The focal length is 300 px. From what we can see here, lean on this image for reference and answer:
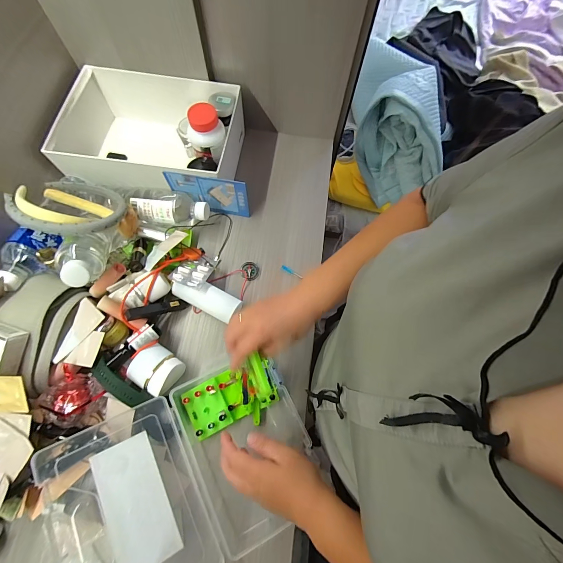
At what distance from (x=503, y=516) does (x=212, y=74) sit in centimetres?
68.0

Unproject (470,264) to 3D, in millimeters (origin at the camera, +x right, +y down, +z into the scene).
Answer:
(120, -11, 191)

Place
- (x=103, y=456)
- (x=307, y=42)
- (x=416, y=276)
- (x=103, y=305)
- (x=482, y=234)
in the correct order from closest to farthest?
1. (x=482, y=234)
2. (x=416, y=276)
3. (x=103, y=456)
4. (x=103, y=305)
5. (x=307, y=42)

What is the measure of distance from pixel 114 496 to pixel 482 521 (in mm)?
415

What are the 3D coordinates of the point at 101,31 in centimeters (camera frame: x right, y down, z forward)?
(-30.0, -41.6, 50.1)

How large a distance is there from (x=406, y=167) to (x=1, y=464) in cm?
99.1

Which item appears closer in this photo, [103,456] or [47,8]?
[103,456]

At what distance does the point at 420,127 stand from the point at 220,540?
0.871m

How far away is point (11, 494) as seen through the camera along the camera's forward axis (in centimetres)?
39.2

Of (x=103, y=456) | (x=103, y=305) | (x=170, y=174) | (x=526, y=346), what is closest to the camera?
(x=526, y=346)

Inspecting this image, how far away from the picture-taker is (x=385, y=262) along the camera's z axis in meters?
0.265

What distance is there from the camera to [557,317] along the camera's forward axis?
0.494 ft

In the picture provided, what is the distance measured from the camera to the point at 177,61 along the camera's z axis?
21.05 inches

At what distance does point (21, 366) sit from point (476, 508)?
51.3cm

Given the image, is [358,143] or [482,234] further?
[358,143]

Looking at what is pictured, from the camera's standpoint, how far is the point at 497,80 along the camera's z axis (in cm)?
95.9

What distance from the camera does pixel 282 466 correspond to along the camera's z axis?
1.175ft

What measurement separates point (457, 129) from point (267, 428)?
3.252 ft

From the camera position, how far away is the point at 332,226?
2.974 ft

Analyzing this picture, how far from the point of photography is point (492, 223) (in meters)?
0.195

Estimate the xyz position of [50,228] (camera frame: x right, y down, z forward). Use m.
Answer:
(-0.315, -0.072, 0.411)

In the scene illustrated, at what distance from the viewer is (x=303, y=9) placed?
522mm

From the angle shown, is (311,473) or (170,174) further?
(170,174)
